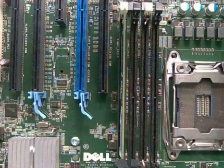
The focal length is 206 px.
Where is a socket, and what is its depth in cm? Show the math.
Pixel: (204, 99)
Edges: (203, 61), (203, 150)
Size in the image = 150 - 61 = 89 px
Physical size ≈ 8.4 cm
Distance from the camera = focal length * physical size / size in the image = 206 * 8.4 / 89 = 19.4 cm
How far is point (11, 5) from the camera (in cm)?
18.8
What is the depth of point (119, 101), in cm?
19.5
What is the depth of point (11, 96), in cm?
19.5
